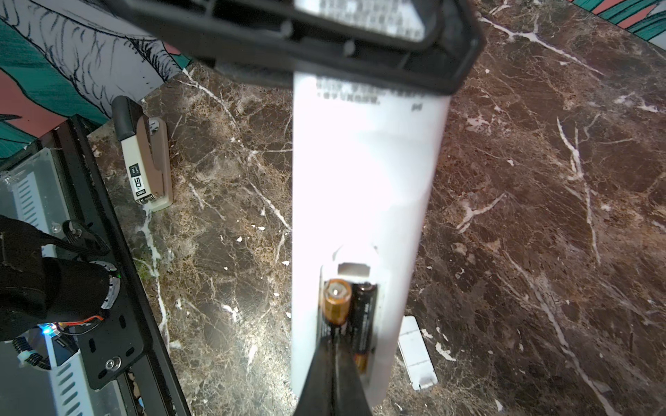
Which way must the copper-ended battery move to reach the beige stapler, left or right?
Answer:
left
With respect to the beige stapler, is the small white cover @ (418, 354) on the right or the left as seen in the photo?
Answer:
right
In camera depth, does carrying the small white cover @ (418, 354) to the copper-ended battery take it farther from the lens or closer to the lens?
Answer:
closer
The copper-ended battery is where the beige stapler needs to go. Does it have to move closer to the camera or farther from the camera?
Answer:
closer
